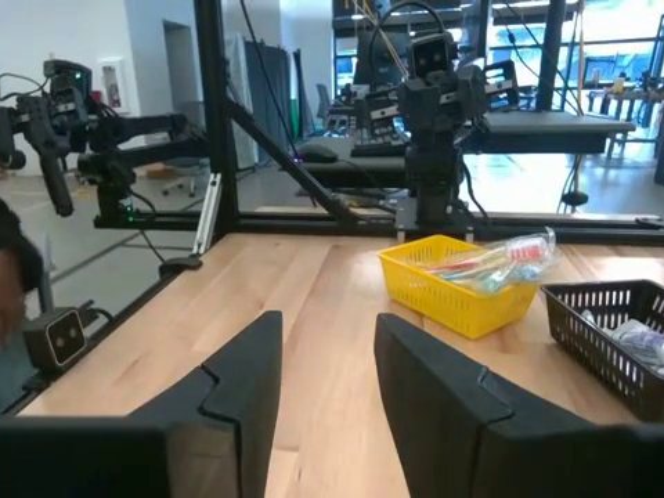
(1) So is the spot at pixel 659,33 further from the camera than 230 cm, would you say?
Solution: yep
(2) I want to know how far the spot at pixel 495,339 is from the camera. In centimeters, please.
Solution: 46.4 cm
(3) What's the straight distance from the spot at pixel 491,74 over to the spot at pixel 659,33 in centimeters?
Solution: 441.6 cm
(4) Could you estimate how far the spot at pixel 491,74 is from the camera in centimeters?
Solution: 57.1 cm
